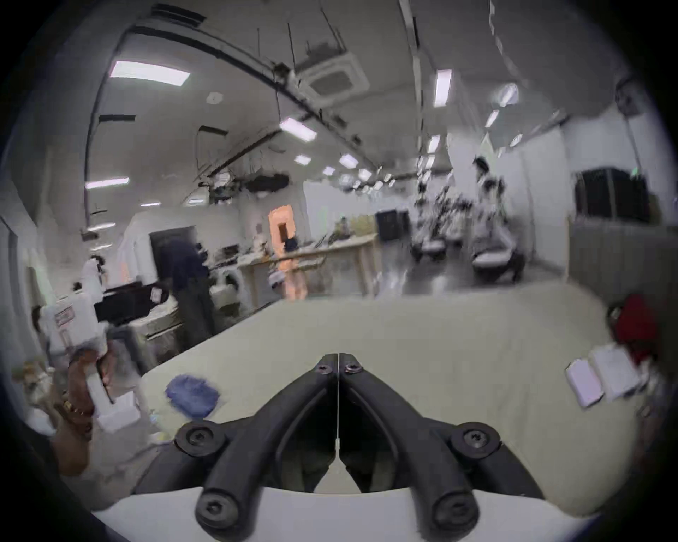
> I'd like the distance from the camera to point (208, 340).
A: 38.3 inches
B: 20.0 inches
A: 38.3 inches
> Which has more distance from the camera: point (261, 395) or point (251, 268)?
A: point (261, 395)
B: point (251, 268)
B: point (251, 268)
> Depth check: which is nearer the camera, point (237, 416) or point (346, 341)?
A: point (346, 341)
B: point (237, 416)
B: point (237, 416)
